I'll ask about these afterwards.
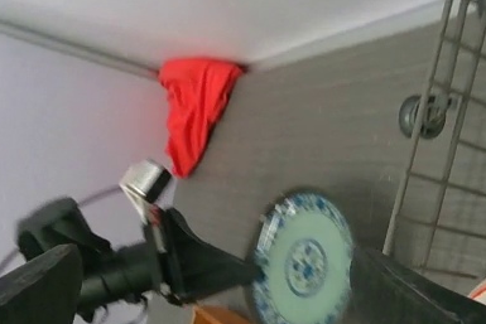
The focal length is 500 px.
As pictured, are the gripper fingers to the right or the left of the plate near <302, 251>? left
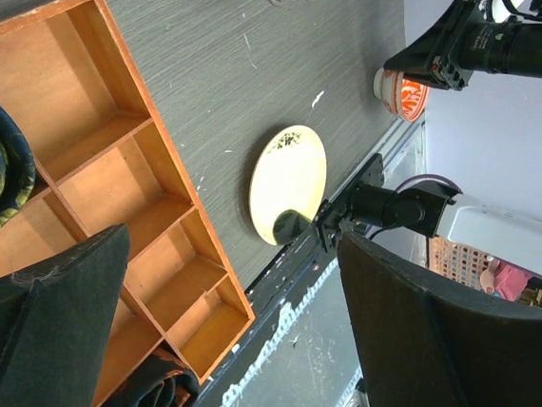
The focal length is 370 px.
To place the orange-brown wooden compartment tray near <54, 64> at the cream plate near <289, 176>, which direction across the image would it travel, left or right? right
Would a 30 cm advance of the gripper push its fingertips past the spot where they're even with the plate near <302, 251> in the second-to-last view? yes
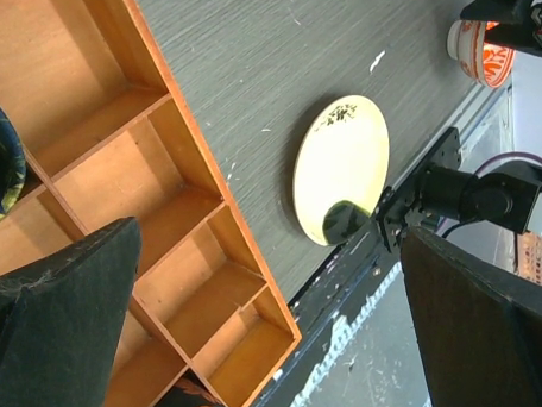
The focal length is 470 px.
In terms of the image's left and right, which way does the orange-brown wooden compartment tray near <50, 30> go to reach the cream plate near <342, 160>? right
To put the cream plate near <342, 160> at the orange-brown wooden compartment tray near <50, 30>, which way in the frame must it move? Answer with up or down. up
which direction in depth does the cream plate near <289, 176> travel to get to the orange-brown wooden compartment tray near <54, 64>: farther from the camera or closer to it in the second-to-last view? closer
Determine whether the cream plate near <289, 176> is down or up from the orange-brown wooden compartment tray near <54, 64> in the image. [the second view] down
